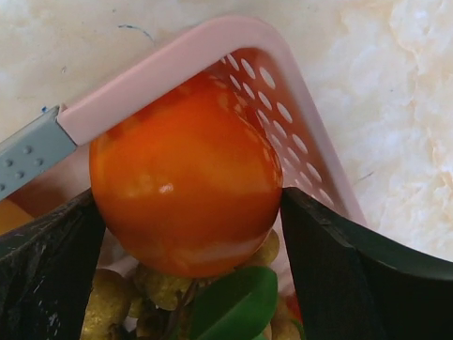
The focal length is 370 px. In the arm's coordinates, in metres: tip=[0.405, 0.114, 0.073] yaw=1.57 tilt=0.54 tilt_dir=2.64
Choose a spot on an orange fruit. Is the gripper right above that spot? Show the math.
Orange fruit: at (188, 175)
Where the gripper would land: (194, 191)
Gap right in the image ≈ -0.009 m
Gap up in the image ≈ 0.023 m
Image right, in the arm's axes = (cos(yaw), sin(yaw)) = (cos(1.57), sin(1.57)) = (0.001, 1.000)
Image up, in the arm's axes = (-sin(yaw), cos(yaw)) = (-1.000, 0.001)
Move = gap right × image right + gap up × image up = -0.009 × (0.001, 1.000) + 0.023 × (-1.000, 0.001) = (-0.023, -0.009) m
Target = tip + move = (0.405, 0.114) + (-0.023, -0.009) = (0.382, 0.105) m
Distance to move = √((-0.023)² + (-0.009)²) = 0.025 m
Lined up (within 0.02 m)? 0.025 ≥ 0.02, so no
